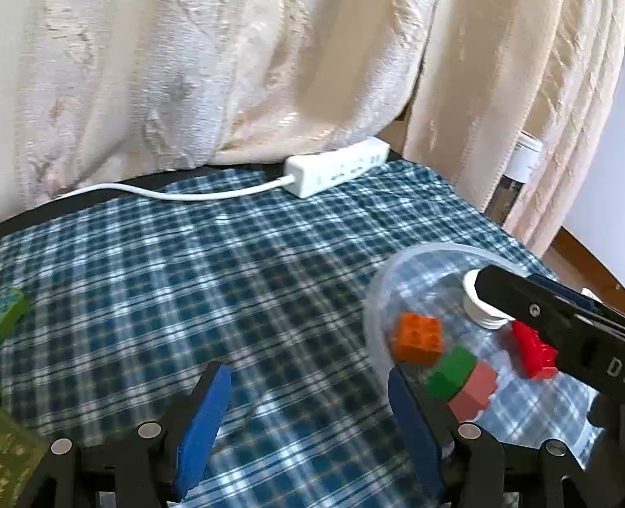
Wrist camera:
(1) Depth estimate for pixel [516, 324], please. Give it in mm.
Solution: 249
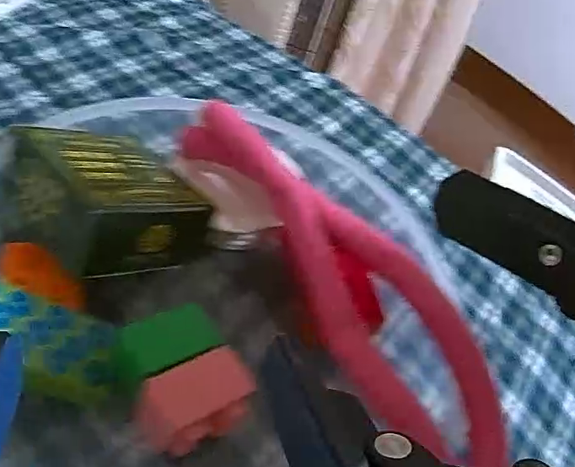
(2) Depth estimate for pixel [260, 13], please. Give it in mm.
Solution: 541
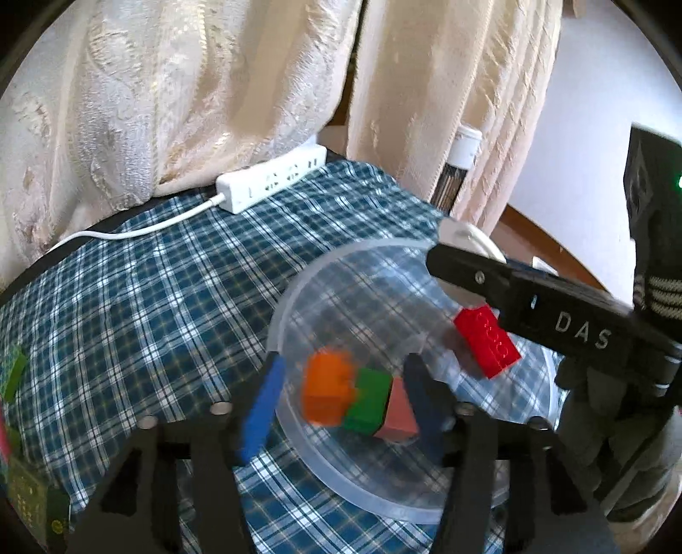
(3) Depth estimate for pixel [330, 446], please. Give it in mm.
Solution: 141
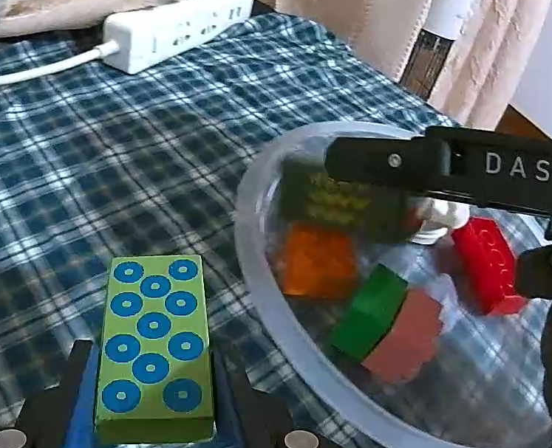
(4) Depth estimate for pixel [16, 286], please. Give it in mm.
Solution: 182
